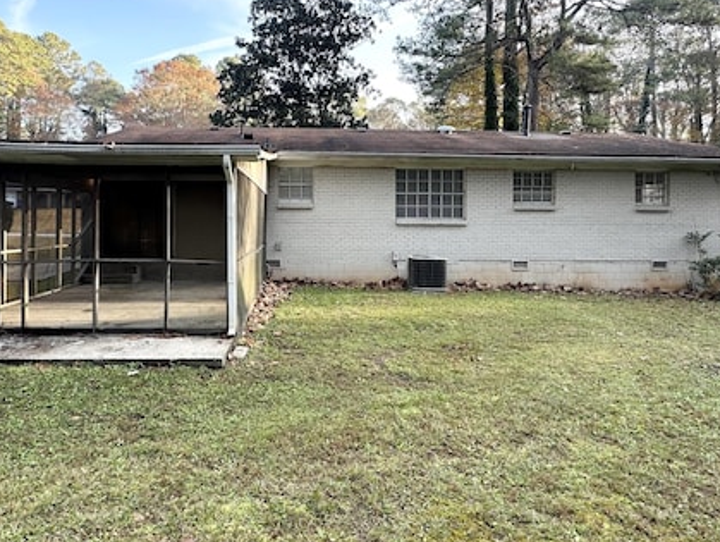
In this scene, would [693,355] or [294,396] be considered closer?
[294,396]

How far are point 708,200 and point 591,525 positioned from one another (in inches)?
427

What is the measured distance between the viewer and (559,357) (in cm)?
591

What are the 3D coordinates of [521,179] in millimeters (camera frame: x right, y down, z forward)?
(3362, -1984, 10902)

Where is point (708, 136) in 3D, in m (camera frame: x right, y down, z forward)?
(17.75, -7.07, 27.37)

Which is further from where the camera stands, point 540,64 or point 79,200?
point 540,64

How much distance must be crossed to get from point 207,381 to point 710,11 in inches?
777

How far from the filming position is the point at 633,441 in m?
3.85

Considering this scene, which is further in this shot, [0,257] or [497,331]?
[497,331]

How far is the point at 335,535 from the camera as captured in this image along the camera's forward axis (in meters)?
2.55

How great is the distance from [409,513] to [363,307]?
5613 mm

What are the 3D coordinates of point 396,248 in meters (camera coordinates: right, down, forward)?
(0.70, -0.51, 10.59)

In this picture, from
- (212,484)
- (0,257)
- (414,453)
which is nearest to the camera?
(212,484)

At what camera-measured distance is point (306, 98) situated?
76.5 ft

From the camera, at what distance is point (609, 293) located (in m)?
10.8

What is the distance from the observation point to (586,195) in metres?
11.0

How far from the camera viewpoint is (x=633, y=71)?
88.8 ft

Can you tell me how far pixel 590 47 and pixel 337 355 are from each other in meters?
19.9

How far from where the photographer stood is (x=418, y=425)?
3904mm

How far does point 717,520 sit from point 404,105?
32.9 metres

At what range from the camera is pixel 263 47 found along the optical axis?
22.8 m

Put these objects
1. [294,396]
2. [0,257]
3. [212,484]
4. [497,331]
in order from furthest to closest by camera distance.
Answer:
[497,331] > [0,257] > [294,396] > [212,484]

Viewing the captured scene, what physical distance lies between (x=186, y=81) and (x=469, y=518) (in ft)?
112
